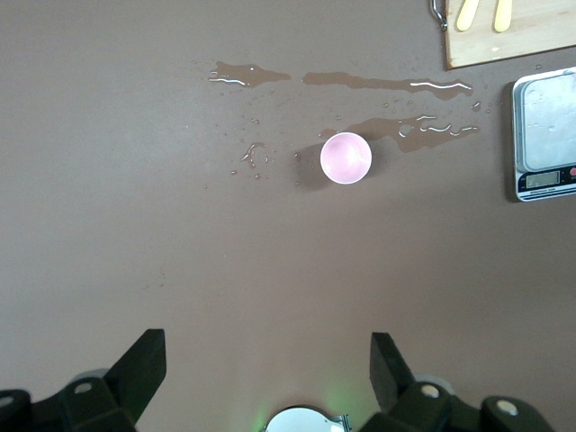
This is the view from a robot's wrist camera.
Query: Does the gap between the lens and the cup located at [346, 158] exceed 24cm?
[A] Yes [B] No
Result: [A] Yes
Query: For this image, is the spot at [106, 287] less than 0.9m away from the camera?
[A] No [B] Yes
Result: [B] Yes
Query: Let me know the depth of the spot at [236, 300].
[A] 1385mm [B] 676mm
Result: [B] 676mm
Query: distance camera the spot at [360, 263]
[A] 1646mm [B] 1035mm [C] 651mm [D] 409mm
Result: [C] 651mm
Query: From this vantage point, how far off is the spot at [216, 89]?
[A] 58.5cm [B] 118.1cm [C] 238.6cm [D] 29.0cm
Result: [A] 58.5cm
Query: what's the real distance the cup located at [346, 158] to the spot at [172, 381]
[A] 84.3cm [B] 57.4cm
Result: [B] 57.4cm
